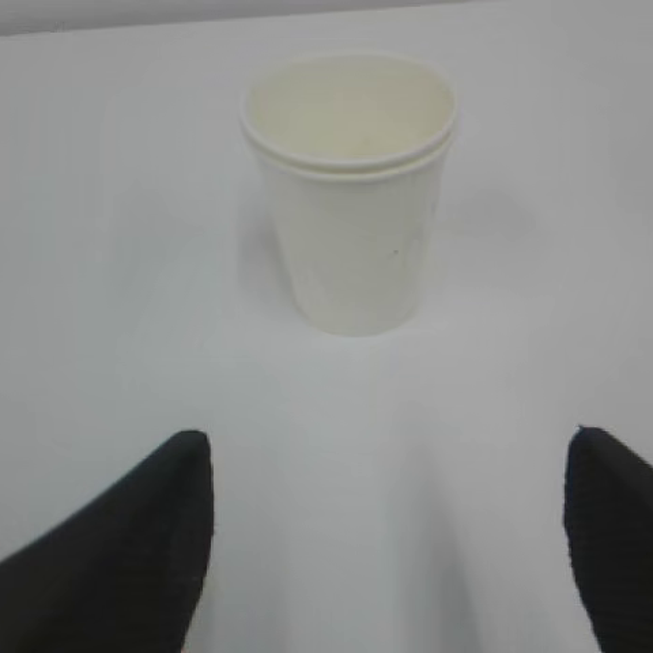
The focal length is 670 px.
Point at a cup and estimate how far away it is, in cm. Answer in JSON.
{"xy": [347, 132], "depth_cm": 25.6}
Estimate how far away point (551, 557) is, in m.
0.20
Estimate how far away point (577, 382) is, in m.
0.24
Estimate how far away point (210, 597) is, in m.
0.19
